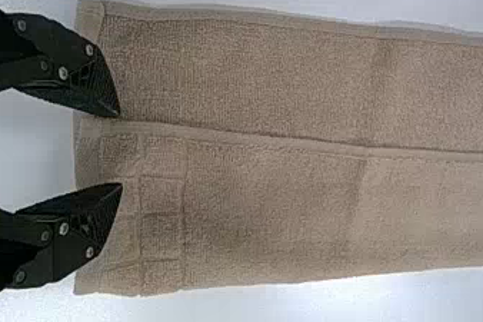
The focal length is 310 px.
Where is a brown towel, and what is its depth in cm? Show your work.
Location: (356, 175)
Edge pixels: (301, 17), (301, 281)
Apparent size = 281 - 17 = 264 px
True size ~ 21.5 cm
Distance from the camera = focal length * true size / apparent size = 310 * 21.5 / 264 = 25.2 cm
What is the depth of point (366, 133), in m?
0.255
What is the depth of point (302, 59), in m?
0.231
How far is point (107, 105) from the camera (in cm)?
18.0
